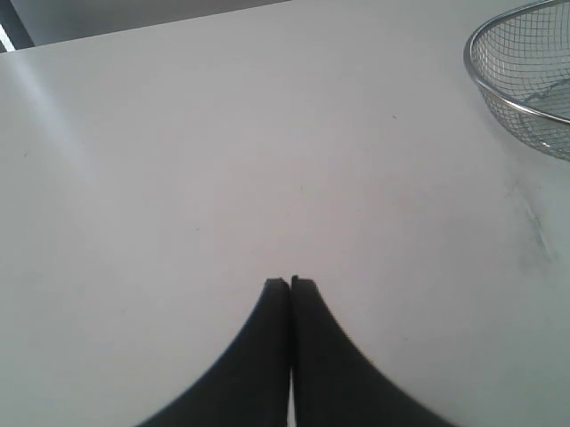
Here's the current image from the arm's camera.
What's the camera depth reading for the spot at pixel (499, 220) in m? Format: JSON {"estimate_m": 0.295}
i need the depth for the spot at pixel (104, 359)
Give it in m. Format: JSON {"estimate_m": 0.256}
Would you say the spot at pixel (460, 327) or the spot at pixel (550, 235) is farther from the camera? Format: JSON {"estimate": "spot at pixel (550, 235)"}
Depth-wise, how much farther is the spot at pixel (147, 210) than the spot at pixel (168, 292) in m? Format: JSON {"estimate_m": 0.065}
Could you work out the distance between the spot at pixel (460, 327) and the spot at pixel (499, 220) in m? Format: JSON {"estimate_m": 0.091}
